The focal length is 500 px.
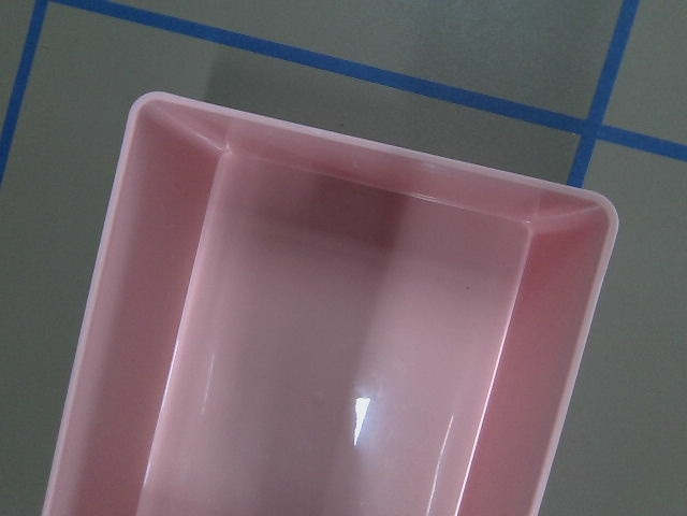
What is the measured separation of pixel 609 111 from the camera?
328 millimetres

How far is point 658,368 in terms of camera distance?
33.0cm

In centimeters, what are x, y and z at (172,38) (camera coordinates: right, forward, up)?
(-12.4, 35.7, 15.7)

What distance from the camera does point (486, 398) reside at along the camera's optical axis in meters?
0.34

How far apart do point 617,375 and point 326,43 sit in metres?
0.30

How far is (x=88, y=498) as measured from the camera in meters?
0.30

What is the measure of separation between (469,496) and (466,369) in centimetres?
8.6

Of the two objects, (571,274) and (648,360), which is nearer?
(571,274)

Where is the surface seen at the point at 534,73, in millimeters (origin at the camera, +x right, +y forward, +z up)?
(126, 332, 122)

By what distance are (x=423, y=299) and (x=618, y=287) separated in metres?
0.13

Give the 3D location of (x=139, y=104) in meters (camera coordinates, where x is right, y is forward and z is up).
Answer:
(-0.105, 0.253, 0.077)

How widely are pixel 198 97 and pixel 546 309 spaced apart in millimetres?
274

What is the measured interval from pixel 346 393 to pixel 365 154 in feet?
0.58

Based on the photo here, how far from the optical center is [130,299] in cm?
28.9

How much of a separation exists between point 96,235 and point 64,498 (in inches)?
7.01

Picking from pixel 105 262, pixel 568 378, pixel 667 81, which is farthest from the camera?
pixel 667 81

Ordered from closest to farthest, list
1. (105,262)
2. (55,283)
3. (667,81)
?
(105,262) < (667,81) < (55,283)

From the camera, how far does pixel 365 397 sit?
34.8 cm

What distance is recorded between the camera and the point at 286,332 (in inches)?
13.87

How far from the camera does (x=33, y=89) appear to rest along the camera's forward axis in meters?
0.37

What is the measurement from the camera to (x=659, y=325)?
0.33 meters

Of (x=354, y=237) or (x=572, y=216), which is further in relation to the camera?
(x=354, y=237)

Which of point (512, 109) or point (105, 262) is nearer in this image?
point (105, 262)
